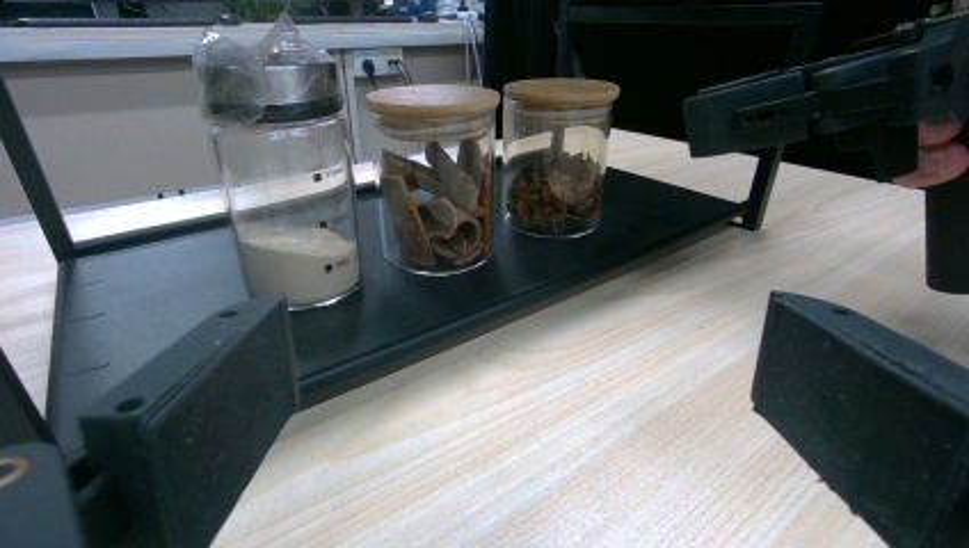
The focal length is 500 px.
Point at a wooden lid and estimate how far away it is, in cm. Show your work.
Pixel: (439, 99)
Edges: (369, 101), (499, 101)
Span in pixels = 499 − 369 = 130 px
Physical span ≈ 6.2 cm
Distance from the camera = focal length × physical span / span in pixels = 500 × 6.2 / 130 = 23.8 cm
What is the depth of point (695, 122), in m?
0.187
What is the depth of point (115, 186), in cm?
134.5
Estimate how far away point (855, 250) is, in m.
0.319
